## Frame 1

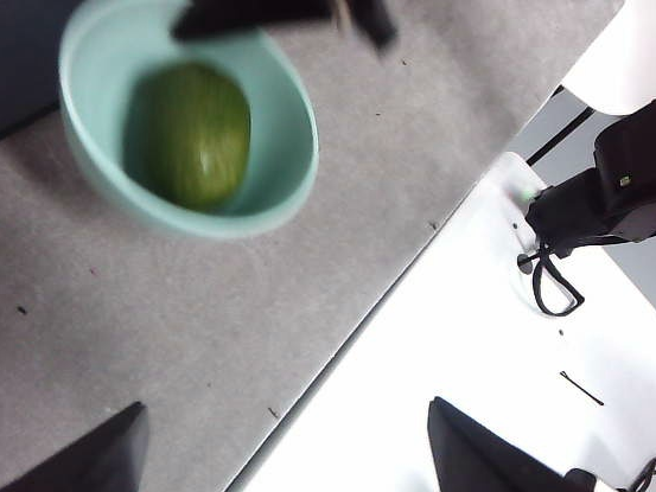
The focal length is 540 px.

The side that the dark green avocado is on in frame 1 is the left.
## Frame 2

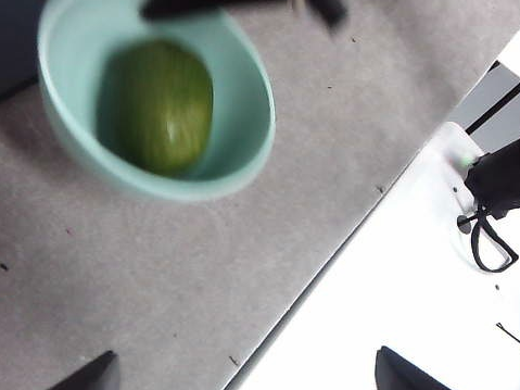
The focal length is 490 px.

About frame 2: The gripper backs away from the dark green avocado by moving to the right.
